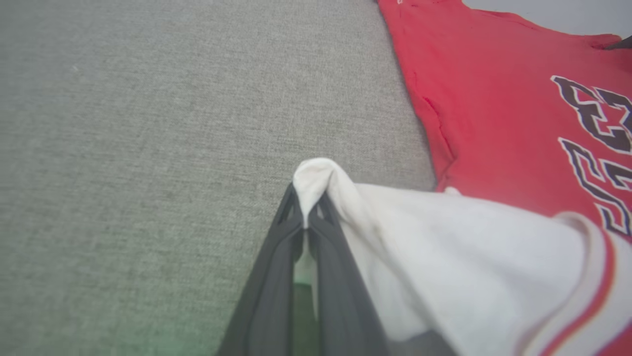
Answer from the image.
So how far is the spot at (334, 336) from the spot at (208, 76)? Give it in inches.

6

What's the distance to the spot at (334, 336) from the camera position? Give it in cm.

5

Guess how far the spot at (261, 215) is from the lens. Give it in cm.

10

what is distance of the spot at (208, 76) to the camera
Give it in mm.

140

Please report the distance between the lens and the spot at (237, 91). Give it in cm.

14

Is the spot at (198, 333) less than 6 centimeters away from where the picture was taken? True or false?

false

